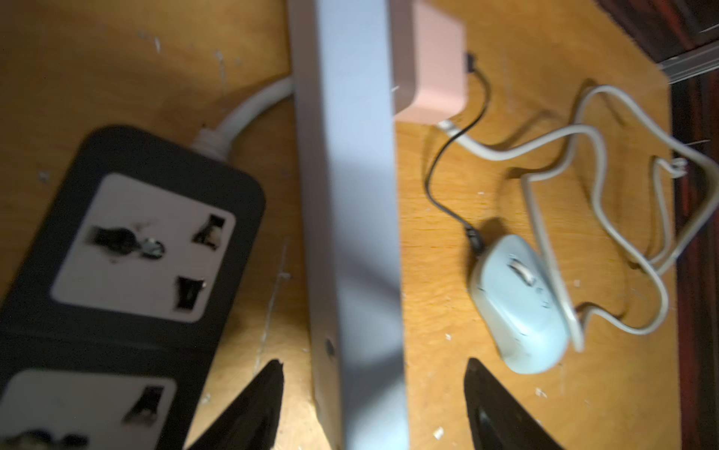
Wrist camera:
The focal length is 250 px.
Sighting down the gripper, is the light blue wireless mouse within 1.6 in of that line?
Nope.
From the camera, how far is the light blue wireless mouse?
Roughly 6.6 in from the viewpoint.
